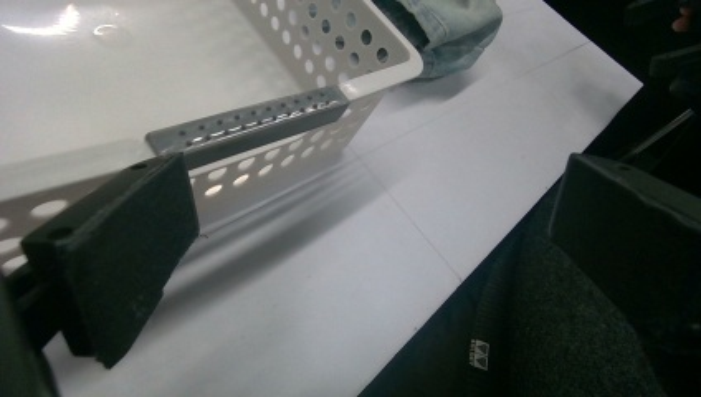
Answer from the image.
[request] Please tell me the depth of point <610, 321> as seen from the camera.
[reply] approximately 22.2 centimeters
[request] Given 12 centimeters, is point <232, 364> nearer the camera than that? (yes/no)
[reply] no
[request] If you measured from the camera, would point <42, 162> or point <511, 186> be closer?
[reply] point <42, 162>
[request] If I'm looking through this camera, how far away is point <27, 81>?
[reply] approximately 18.7 centimeters
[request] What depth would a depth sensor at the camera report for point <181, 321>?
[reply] approximately 15.7 centimeters
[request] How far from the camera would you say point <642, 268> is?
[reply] approximately 6.7 centimeters
